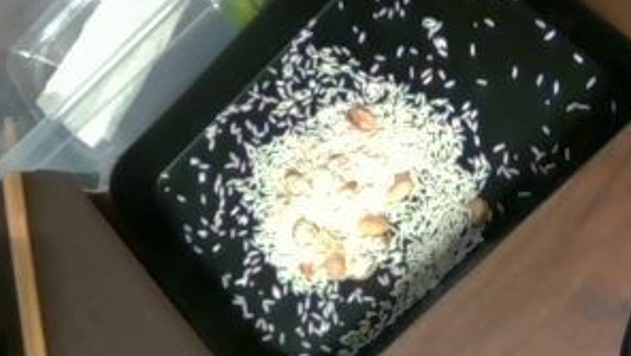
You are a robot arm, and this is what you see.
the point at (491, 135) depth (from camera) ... 0.394 meters.
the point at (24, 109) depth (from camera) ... 0.454 meters.
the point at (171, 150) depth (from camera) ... 0.447 meters.
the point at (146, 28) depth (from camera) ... 0.384 meters.
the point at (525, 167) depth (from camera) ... 0.387 meters.
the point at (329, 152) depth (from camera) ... 0.420 meters.
